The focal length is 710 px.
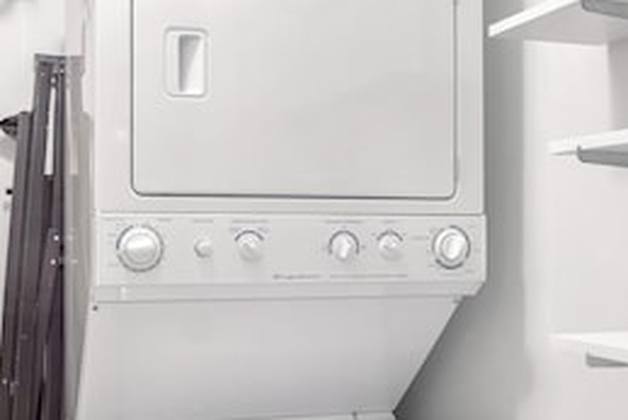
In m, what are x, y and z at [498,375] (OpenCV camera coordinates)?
(0.43, 0.41, 1.83)

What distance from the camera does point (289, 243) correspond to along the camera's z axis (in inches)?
58.5

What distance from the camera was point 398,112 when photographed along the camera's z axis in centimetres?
162

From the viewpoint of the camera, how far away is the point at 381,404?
1.90 meters

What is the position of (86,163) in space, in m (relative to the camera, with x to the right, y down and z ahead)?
(-0.48, -0.10, 1.47)

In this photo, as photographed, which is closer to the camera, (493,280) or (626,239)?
(626,239)

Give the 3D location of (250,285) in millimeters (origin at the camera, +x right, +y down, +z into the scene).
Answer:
(-133, 156, 1454)

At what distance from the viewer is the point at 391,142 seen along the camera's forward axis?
63.5 inches

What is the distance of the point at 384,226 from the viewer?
5.18ft

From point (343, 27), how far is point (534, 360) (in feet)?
2.82

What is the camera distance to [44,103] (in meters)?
1.90

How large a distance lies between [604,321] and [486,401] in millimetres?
407

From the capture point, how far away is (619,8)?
1342 millimetres

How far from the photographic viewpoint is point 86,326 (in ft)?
4.68

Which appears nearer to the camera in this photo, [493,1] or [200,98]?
[200,98]

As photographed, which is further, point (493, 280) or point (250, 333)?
point (493, 280)

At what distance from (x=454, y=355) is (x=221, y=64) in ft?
3.33

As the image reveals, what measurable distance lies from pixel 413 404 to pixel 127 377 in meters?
0.93

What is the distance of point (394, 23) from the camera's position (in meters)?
1.63

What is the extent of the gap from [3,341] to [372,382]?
40.4 inches

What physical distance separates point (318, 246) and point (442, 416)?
30.1 inches
